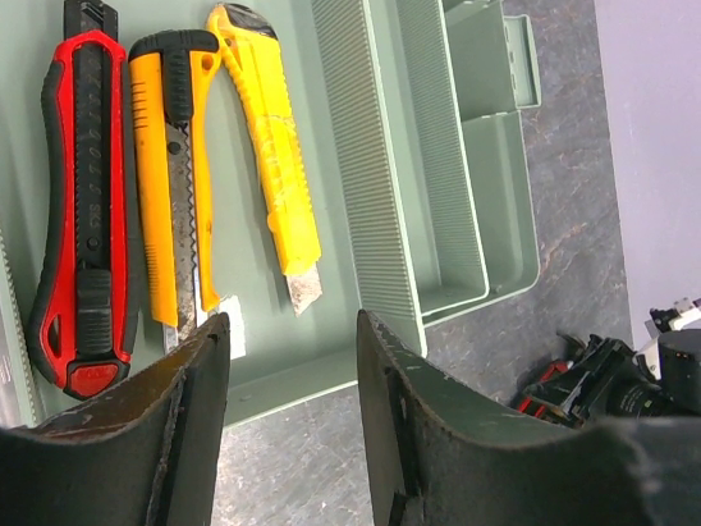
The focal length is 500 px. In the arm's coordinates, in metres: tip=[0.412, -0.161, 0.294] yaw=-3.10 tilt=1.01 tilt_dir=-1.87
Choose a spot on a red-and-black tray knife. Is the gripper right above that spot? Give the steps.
Red-and-black tray knife: pixel (81, 196)
Spot straight below the gripper: (127, 305)
Gap right in the picture ≈ -0.053 m
Gap up in the picture ≈ 0.046 m
Picture right, in the arm's axes = (cos(yaw), sin(yaw)) = (cos(-3.10), sin(-3.10)) = (-0.999, -0.042)
Picture up, in the arm's axes = (-sin(yaw), cos(yaw)) = (0.042, -0.999)
Move = gap right × picture right + gap up × picture up = -0.053 × (-0.999, -0.042) + 0.046 × (0.042, -0.999) = (0.055, -0.044) m
Target = tip + move = (0.412, -0.161) + (0.055, -0.044) = (0.467, -0.205) m
Length of the move = √(0.055² + (-0.044)²) = 0.070 m
Lined up (within 0.02 m)? 0.070 ≥ 0.02, so no
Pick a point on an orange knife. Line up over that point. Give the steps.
Orange knife: pixel (157, 182)
Spot straight below the gripper: (127, 305)
Gap right in the picture ≈ -0.024 m, ignoring height (the point only appears right of the landing spot because of the viewpoint)
Gap up in the picture ≈ 0.054 m
Picture right, in the arm's axes = (cos(yaw), sin(yaw)) = (cos(-3.10), sin(-3.10)) = (-0.999, -0.042)
Picture up, in the arm's axes = (-sin(yaw), cos(yaw)) = (0.042, -0.999)
Move = gap right × picture right + gap up × picture up = -0.024 × (-0.999, -0.042) + 0.054 × (0.042, -0.999) = (0.026, -0.053) m
Target = tip + move = (0.412, -0.161) + (0.026, -0.053) = (0.438, -0.214) m
Length of the move = √(0.026² + (-0.053)²) = 0.059 m
Lined up before moving (within 0.02 m)? 0.059 ≥ 0.02, so no
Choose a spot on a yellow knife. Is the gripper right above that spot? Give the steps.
Yellow knife: pixel (267, 143)
Spot straight below the gripper: (127, 305)
Gap right in the picture ≈ 0.026 m
Gap up in the picture ≈ 0.078 m
Picture right, in the arm's axes = (cos(yaw), sin(yaw)) = (cos(-3.10), sin(-3.10)) = (-0.999, -0.042)
Picture up, in the arm's axes = (-sin(yaw), cos(yaw)) = (0.042, -0.999)
Move = gap right × picture right + gap up × picture up = 0.026 × (-0.999, -0.042) + 0.078 × (0.042, -0.999) = (-0.023, -0.079) m
Target = tip + move = (0.412, -0.161) + (-0.023, -0.079) = (0.389, -0.240) m
Length of the move = √((-0.023)² + (-0.079)²) = 0.082 m
Lined up (within 0.02 m)? 0.082 ≥ 0.02, so no
